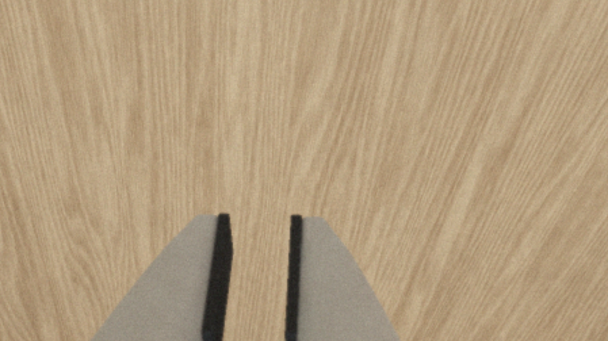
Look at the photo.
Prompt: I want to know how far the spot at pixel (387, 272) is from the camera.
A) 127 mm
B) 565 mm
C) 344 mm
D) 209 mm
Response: C)

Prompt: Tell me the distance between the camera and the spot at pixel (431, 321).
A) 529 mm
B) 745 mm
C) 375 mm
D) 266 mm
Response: C)

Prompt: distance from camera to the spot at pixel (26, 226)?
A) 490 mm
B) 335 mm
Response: B)

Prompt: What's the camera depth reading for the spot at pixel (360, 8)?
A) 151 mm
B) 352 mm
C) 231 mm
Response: C)

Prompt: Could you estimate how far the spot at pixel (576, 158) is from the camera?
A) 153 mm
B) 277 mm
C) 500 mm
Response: B)

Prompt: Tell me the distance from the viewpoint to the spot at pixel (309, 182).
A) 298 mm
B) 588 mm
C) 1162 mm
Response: A)

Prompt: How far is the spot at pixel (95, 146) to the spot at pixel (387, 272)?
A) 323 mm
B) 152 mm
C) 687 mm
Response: B)

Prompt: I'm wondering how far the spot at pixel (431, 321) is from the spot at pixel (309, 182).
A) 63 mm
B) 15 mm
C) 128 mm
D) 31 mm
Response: C)

